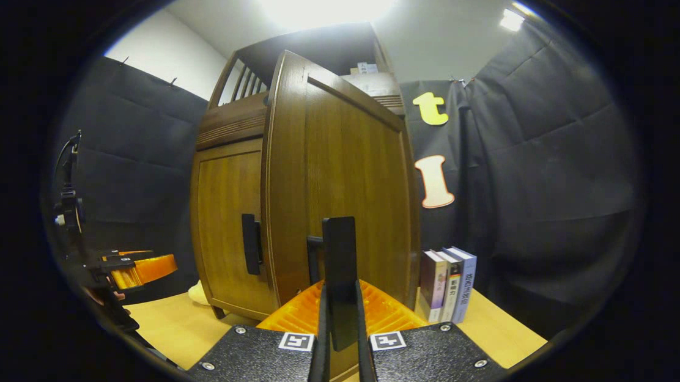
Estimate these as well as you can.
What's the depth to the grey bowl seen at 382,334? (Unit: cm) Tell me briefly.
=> I can't find the grey bowl in this picture.
